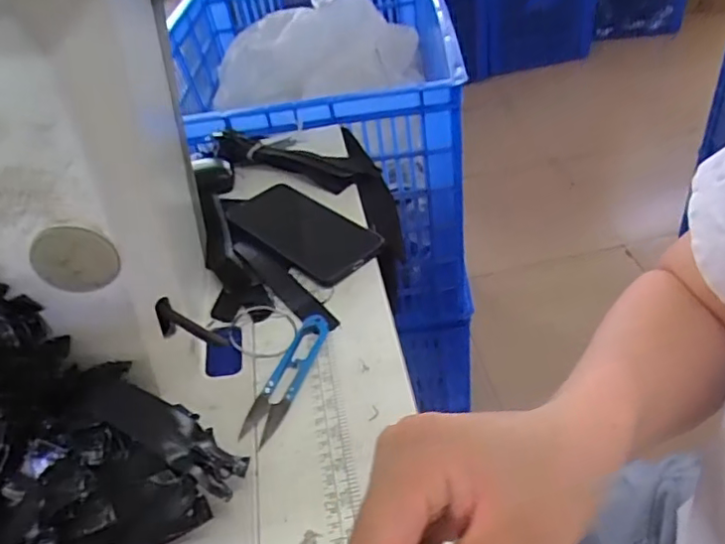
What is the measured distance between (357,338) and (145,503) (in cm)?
20.0

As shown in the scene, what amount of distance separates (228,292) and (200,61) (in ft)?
3.214

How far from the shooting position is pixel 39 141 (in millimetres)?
298

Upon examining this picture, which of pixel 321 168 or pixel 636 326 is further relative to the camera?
pixel 321 168

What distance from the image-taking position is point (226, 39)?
5.499 ft

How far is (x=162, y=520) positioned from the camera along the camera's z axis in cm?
32.6

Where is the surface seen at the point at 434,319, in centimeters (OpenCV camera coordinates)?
(12.4, 8.1, 100.4)

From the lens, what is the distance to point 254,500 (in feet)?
1.234

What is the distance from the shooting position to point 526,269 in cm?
168.4

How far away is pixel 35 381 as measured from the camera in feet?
1.125

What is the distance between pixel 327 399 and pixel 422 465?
249 mm

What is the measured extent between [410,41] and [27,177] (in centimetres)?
105.0

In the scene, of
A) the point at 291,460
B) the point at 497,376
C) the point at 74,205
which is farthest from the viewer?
the point at 497,376

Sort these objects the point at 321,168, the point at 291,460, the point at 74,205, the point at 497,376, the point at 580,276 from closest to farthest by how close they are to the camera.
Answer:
the point at 74,205 → the point at 291,460 → the point at 321,168 → the point at 497,376 → the point at 580,276

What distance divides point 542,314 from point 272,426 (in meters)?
1.342

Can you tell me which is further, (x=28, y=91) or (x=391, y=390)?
(x=391, y=390)

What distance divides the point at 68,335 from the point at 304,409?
6.50 inches

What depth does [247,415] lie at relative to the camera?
42.3 centimetres

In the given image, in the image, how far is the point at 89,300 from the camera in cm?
36.7

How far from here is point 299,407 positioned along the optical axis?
425 millimetres

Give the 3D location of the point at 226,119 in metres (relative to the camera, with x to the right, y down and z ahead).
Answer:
(-0.175, -0.197, 0.772)

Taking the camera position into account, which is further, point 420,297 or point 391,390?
point 420,297

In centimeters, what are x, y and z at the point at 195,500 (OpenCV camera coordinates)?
(-9.7, 13.3, 33.9)
